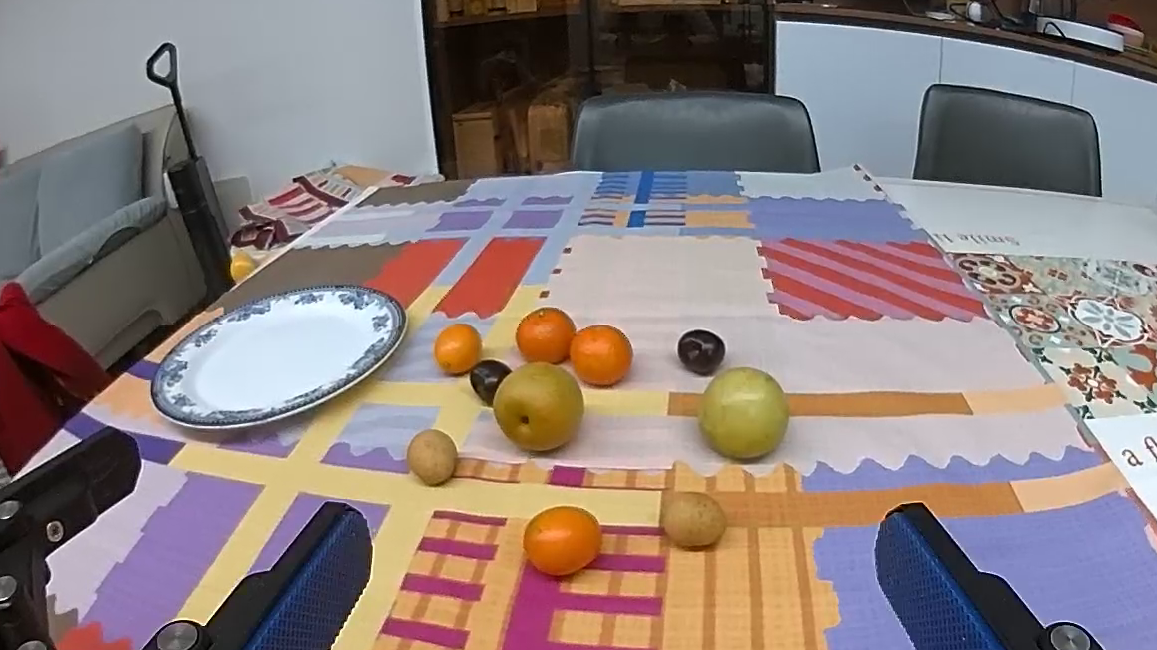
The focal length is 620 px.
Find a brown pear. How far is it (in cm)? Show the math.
Pixel: (538, 406)
Endpoints: (497, 386), (579, 426)
Apparent size = √((579 − 497)² + (426 − 386)²) = 91 px
True size ≈ 4.8 cm
Depth = focal length × true size / apparent size = 620 × 4.8 / 91 = 32.7 cm
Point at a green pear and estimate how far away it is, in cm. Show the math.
Pixel: (742, 413)
Endpoints: (727, 458), (761, 370)
Apparent size = √((761 − 727)² + (458 − 370)²) = 94 px
True size ≈ 4.9 cm
Depth = focal length × true size / apparent size = 620 × 4.9 / 94 = 32.3 cm
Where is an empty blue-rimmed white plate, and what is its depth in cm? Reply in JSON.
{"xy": [281, 366], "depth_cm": 41.6}
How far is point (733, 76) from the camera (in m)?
1.499
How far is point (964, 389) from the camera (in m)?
0.363
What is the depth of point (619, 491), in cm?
30.6
